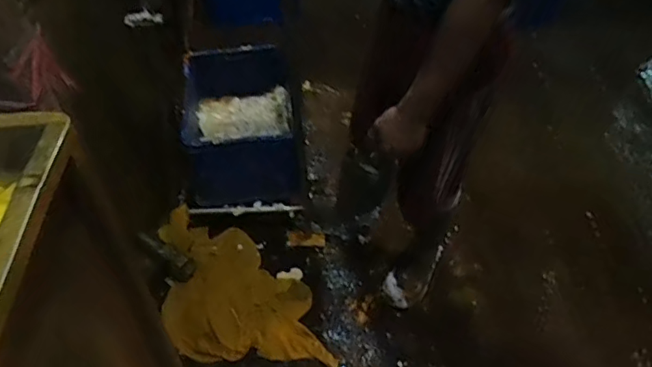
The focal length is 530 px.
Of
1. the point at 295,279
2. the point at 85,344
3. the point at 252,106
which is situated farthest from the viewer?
the point at 252,106

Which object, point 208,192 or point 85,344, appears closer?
point 85,344

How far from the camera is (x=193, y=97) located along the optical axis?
1.79 metres

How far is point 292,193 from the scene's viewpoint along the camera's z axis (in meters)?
1.61

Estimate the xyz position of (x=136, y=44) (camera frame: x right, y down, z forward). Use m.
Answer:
(-0.503, -0.367, 1.393)

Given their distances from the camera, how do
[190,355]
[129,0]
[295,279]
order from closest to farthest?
1. [129,0]
2. [190,355]
3. [295,279]

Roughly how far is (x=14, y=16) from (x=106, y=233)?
1.249 feet

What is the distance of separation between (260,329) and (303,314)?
0.452 feet

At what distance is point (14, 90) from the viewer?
853mm

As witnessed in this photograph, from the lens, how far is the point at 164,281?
4.929ft

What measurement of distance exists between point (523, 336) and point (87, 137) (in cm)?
144.4

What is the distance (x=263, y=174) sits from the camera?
5.068ft

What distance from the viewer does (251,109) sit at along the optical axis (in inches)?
71.91

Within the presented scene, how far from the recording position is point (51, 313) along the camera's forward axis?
684 mm

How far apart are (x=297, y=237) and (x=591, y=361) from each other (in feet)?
3.21

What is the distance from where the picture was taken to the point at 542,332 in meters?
1.60

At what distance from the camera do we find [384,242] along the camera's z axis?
173.2cm

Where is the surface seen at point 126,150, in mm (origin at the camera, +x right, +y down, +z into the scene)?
(-599, -100, 1581)

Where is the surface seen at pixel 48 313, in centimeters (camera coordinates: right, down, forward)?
(-35.7, 16.7, 67.5)

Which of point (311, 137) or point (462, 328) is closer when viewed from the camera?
point (462, 328)

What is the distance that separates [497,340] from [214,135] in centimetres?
110.0

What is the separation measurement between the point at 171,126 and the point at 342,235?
0.64m

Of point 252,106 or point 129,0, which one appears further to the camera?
point 252,106
